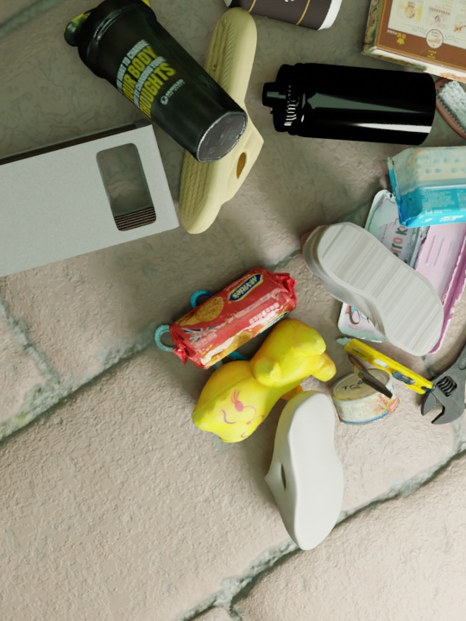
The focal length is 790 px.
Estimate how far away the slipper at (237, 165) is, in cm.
92.0
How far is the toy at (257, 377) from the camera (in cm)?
102.6
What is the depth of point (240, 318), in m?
0.959
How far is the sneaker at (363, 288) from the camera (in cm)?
101.3
